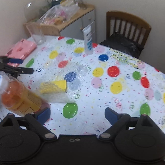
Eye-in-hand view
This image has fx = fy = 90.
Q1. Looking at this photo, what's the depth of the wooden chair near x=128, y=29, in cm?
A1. ~76.5cm

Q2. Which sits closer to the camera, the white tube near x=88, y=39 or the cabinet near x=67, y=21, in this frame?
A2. the white tube

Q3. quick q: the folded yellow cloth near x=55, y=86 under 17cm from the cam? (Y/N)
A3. N

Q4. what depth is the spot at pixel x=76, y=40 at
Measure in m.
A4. ~0.441m

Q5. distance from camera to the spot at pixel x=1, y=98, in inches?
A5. ~4.6in

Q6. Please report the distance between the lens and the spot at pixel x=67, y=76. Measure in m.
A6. ~0.328m

